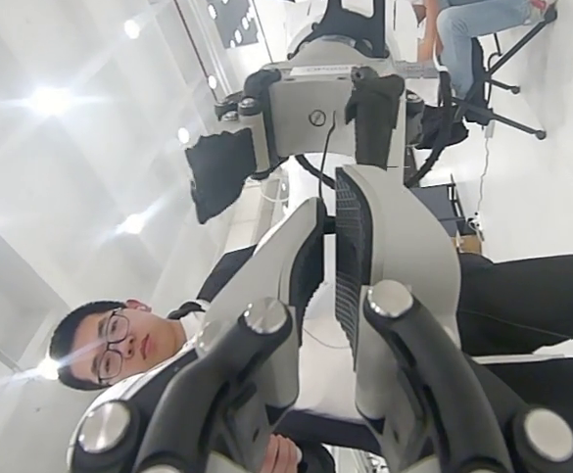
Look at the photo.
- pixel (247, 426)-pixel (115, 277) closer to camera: pixel (247, 426)
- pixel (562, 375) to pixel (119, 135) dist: 15.7 feet
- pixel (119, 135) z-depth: 15.6 feet
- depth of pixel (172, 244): 17.6 feet
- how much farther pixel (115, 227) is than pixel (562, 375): 13.0 feet
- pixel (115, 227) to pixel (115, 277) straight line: 1.7 feet
